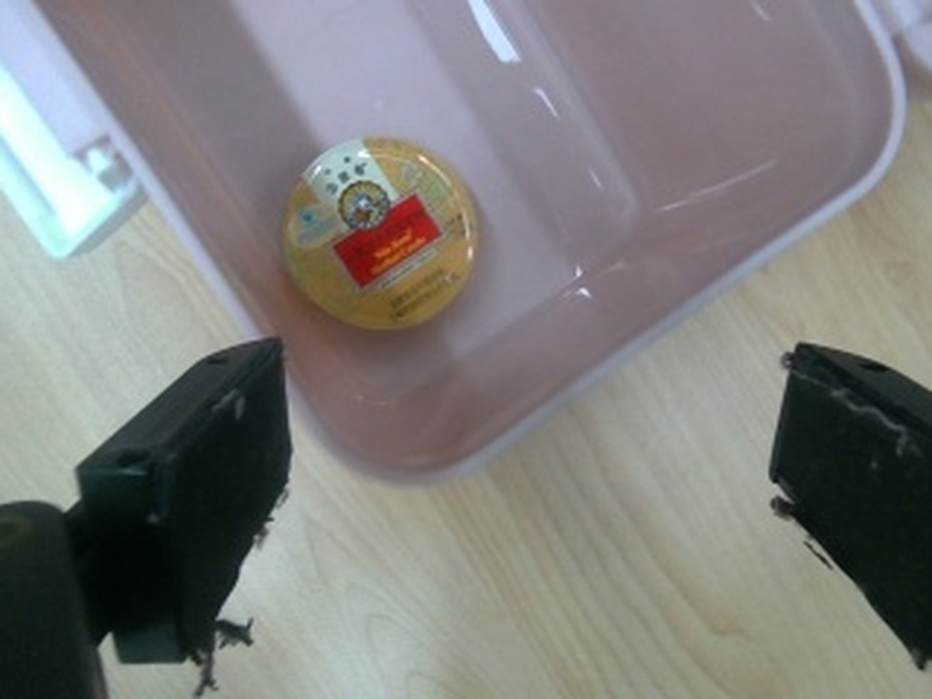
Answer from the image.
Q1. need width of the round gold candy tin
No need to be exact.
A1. Approximately 7 centimeters.

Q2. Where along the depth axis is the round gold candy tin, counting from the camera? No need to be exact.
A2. Approximately 22 centimeters.

